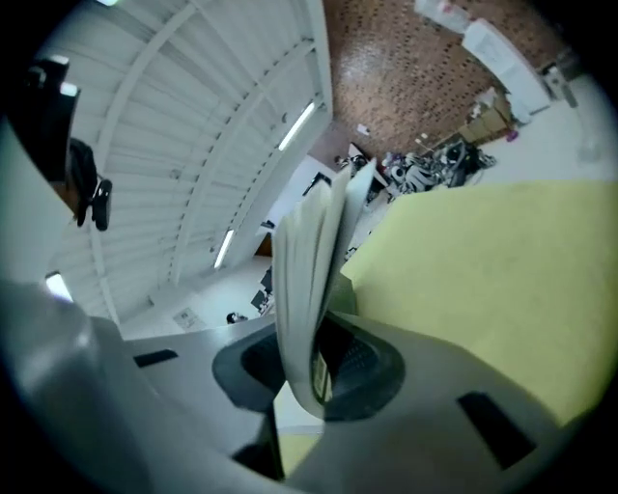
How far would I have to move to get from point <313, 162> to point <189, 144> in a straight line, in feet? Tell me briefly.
~26.8 ft

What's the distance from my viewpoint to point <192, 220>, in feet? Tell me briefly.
Point <192, 220> sits about 6.9 ft away.

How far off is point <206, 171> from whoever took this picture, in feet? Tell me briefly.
6.0 ft or so.

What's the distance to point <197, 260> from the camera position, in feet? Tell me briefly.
Somewhere near 10.6 ft.

